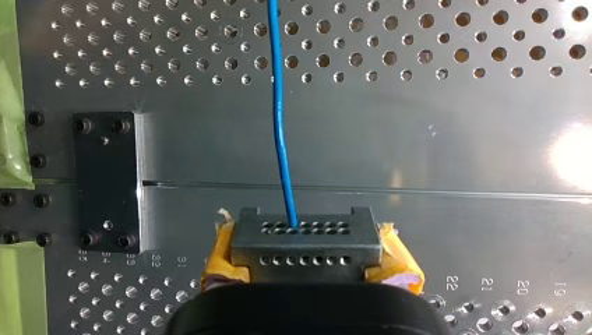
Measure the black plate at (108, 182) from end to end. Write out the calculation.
Real span ~ 9.8 cm
Endpoints: (103, 111), (108, 249)
Span in the image = sqrt((108 - 103)**2 + (249 - 111)**2) = 138 px
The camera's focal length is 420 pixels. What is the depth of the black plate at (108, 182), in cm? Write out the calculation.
Depth = focal length * real span / span in the image = 420 * 9.8 / 138 = 29.8 cm
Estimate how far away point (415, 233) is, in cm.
26.0
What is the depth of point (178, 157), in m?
0.29
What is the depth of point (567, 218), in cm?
24.0
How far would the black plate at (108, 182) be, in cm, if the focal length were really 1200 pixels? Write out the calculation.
Depth = focal length * real span / span in the image = 1200 * 9.8 / 138 = 85.2 cm
